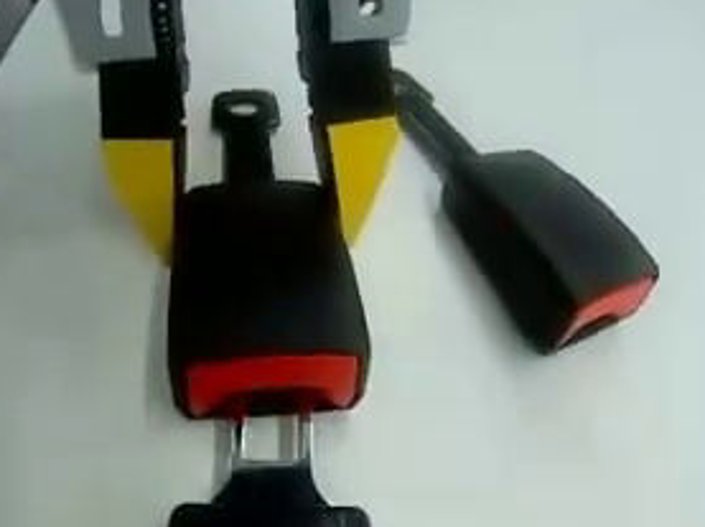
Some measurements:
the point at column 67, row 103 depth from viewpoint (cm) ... 23.7
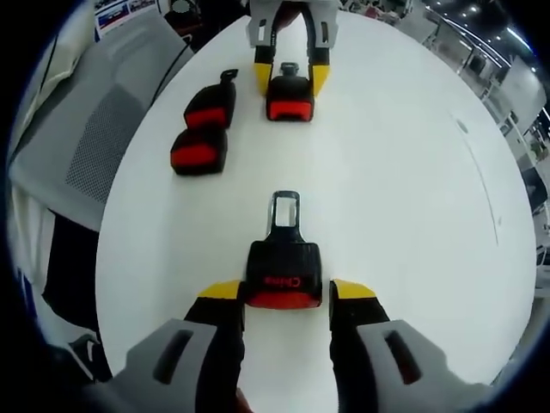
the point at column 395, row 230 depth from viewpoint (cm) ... 15.1
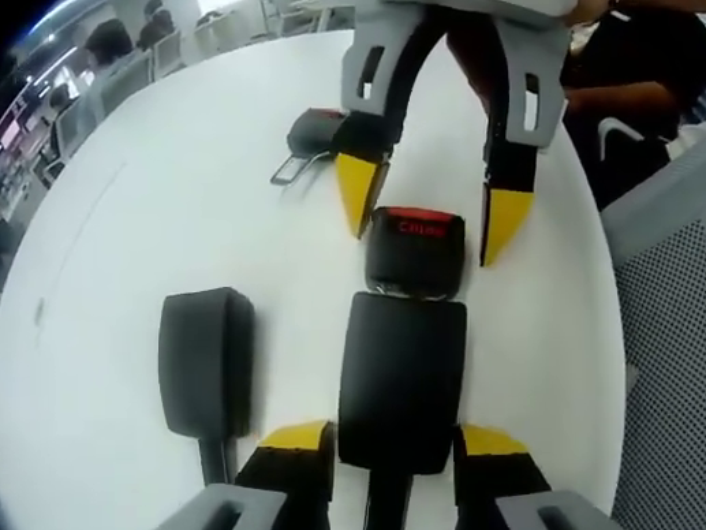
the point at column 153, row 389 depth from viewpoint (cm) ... 13.8
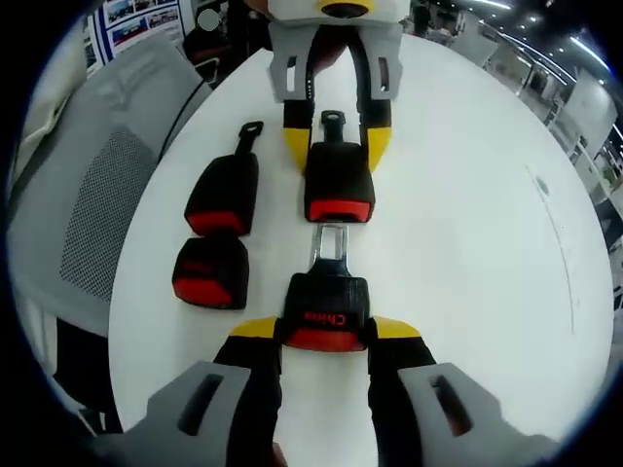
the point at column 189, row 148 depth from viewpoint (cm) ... 22.1
